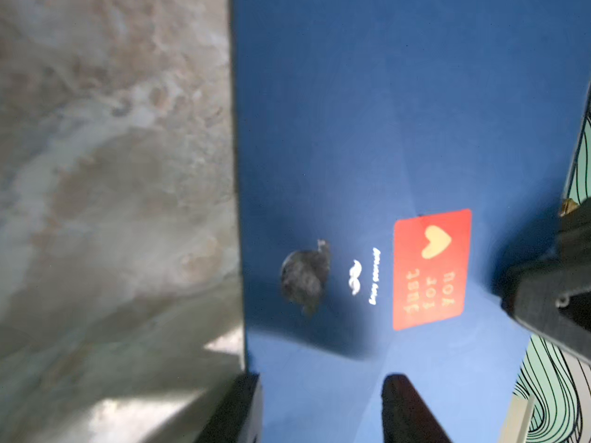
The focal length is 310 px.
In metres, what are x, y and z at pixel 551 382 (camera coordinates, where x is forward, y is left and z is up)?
(0.587, -0.505, -0.295)

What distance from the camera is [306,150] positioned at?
0.263ft

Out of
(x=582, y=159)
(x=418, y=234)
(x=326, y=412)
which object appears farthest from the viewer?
(x=582, y=159)

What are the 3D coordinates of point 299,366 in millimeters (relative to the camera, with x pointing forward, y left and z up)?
(108, -2, -45)

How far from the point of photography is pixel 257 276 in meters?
0.092

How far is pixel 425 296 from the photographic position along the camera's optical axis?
10.9cm

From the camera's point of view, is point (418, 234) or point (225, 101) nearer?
point (225, 101)

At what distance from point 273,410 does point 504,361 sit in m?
0.102

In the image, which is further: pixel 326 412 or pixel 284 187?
pixel 326 412

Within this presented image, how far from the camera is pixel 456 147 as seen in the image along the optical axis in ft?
0.280

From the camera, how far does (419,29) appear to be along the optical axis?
7.1 centimetres

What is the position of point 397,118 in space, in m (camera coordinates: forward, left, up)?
(0.079, -0.027, 0.025)

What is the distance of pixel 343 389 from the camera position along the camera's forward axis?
0.119m

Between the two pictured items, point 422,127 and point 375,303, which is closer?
point 422,127

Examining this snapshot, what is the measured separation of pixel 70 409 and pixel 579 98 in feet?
0.493

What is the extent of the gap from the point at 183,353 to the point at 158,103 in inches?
2.23

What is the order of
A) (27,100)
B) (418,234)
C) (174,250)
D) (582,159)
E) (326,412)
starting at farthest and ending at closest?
1. (582,159)
2. (326,412)
3. (418,234)
4. (174,250)
5. (27,100)

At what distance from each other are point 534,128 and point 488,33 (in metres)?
0.033

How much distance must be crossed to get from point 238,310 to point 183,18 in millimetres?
68

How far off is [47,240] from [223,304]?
0.042 m

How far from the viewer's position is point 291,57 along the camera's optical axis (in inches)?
2.80

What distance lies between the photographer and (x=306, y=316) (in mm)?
102

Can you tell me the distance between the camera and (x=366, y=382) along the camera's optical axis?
12.1 cm
